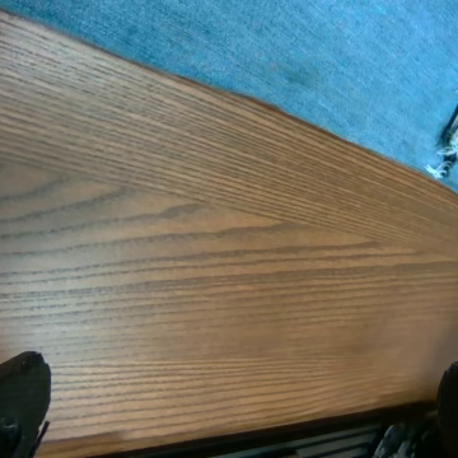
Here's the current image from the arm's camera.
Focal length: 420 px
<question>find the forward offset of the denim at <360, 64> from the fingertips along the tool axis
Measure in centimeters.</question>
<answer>22 cm</answer>
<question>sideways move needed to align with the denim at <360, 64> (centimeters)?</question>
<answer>right: 8 cm</answer>
